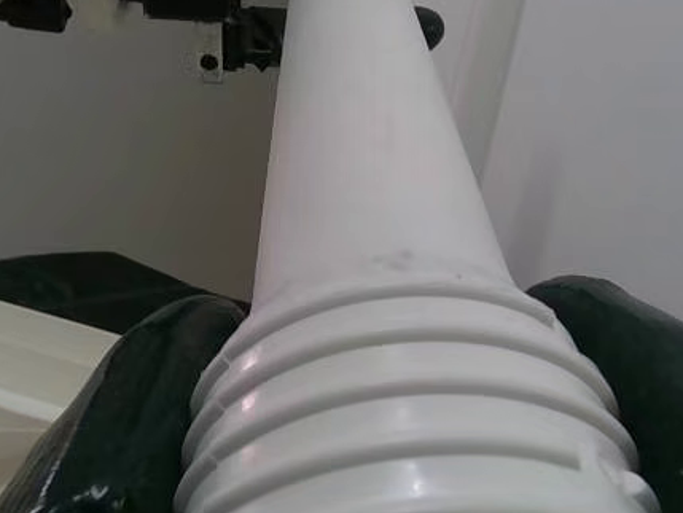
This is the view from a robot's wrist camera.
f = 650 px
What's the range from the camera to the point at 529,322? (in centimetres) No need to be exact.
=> 7 centimetres.
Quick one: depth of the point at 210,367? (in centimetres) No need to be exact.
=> 7 centimetres.
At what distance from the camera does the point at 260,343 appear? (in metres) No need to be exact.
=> 0.07 metres.
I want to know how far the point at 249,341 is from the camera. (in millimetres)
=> 67 millimetres.
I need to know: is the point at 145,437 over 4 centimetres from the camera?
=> Yes.
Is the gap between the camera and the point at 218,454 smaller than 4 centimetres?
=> No.
